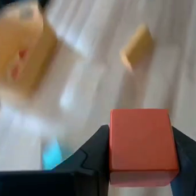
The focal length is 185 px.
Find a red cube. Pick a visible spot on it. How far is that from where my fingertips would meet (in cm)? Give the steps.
Where the fingertips would meet: at (137, 136), depth ≈ 11.0 cm
Red cube: at (140, 144), depth ≈ 8.5 cm
Forward = object depth - fingertip depth = 8.5 - 11.0 = -2.5 cm
Right of the fingertips ≈ -0.1 cm
Down from the fingertips ≈ 0.0 cm
Distance = √(forward² + right² + down²) = √((-2.5)² + (-0.1)² + 0.0²) = 2.5 cm
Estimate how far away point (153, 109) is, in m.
0.097
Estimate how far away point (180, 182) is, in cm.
7.8
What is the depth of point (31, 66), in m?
0.355
